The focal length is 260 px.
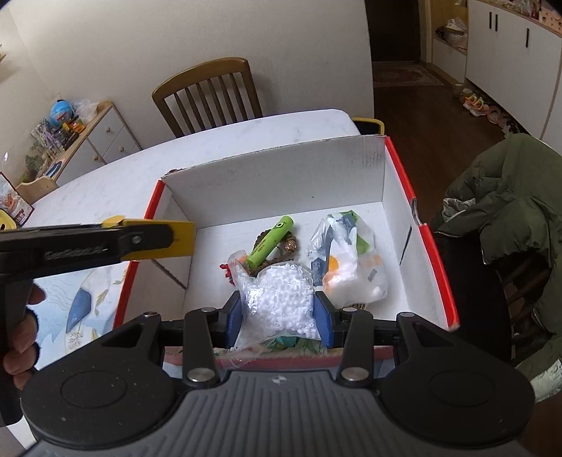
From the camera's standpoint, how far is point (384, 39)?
6.574 feet

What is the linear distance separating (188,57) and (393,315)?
4.054 ft

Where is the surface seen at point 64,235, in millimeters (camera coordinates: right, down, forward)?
(-101, 0, 93)

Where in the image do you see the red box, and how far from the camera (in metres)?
(274, 183), 0.318 metres

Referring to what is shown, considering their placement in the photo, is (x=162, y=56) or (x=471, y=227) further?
(x=162, y=56)

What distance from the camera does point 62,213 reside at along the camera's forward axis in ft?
1.868

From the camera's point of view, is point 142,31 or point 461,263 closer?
point 461,263

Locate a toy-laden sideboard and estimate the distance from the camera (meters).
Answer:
(81, 137), 0.870 meters

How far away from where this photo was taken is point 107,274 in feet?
1.264

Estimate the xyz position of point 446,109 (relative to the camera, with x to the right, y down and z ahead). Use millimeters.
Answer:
(1352, -1004, 1622)

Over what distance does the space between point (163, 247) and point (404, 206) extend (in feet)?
0.703

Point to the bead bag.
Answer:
(279, 302)

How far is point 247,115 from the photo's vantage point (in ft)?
3.670

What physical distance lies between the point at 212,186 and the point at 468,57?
2467 millimetres

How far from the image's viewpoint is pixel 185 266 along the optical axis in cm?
33.8

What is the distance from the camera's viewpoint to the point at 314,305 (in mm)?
127

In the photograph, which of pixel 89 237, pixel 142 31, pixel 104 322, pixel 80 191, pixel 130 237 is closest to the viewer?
pixel 89 237

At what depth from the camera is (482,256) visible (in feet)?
1.740

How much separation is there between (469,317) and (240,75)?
45.99 inches

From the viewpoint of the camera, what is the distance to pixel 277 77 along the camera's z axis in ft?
3.491
